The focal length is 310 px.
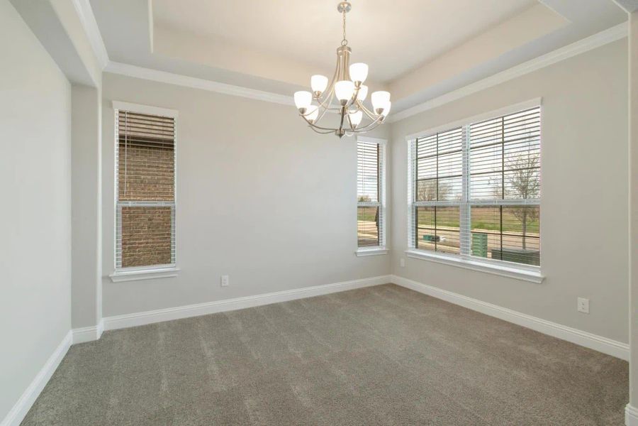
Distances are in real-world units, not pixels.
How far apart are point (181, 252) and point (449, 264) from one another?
3335mm

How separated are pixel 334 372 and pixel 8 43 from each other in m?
2.92

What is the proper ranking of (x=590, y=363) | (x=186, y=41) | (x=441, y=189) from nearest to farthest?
1. (x=590, y=363)
2. (x=186, y=41)
3. (x=441, y=189)

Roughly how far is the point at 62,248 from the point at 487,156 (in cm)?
438

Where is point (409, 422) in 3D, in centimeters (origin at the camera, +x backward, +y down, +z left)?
(-185, 124, -54)

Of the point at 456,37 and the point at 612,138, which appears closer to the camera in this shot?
the point at 612,138

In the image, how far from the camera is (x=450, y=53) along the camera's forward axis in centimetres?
350

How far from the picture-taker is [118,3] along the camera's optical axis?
2.29m

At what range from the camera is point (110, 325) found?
319cm

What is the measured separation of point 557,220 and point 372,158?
8.54 ft

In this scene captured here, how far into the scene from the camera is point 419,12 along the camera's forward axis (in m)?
2.79

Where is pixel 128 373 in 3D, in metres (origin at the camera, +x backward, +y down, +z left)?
(-2.39, 1.23, 1.46)

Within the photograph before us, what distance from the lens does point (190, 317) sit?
3.55 m

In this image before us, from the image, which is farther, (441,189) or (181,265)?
(441,189)

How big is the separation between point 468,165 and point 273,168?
2466 mm

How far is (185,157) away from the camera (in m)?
3.51

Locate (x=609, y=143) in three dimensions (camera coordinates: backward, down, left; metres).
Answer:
(-2.66, -0.60, -2.48)

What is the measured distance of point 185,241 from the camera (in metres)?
3.53

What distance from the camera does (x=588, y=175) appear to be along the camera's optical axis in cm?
279

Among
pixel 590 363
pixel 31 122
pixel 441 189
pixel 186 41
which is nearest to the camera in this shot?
pixel 31 122

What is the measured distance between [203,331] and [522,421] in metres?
2.73

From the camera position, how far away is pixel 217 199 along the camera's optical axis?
371cm

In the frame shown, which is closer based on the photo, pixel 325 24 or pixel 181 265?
pixel 325 24
